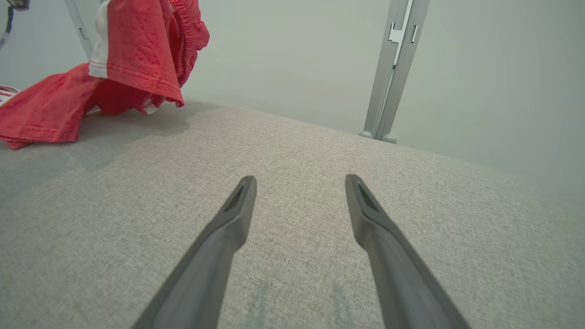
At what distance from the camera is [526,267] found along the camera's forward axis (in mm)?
158

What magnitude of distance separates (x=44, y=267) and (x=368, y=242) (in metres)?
0.221

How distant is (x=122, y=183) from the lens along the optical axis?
0.725 ft

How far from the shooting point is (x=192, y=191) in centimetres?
21.4

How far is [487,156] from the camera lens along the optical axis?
0.513m

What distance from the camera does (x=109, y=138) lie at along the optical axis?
29.7cm

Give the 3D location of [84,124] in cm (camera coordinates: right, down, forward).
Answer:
(-31.8, -6.2, 33.3)

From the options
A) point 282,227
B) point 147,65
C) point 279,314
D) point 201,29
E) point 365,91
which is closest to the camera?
point 279,314

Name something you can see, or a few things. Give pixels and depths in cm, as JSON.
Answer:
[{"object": "grey upright post", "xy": [399, 70], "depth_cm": 51.8}, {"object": "garment", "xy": [136, 50], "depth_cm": 25.2}]

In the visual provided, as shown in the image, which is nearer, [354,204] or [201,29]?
[354,204]

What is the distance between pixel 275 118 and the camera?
39.0 centimetres

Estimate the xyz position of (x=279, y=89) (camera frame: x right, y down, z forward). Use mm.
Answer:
(-39, -221, 668)

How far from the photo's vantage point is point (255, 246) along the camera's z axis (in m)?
0.167

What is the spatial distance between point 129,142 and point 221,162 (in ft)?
0.459

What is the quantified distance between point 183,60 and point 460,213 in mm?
387

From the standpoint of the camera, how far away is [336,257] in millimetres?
161

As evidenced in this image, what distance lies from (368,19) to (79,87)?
21.25 inches

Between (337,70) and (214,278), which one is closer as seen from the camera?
(214,278)
